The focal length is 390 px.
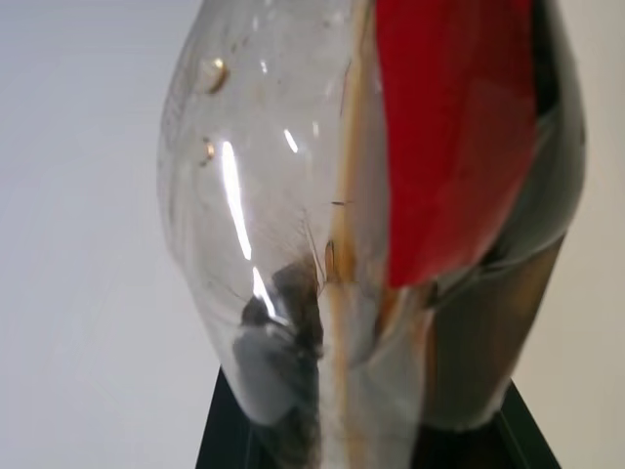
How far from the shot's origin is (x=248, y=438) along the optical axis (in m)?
0.06

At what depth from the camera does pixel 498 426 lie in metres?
0.07

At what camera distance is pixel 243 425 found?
0.06 meters

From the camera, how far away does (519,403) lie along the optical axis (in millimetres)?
70
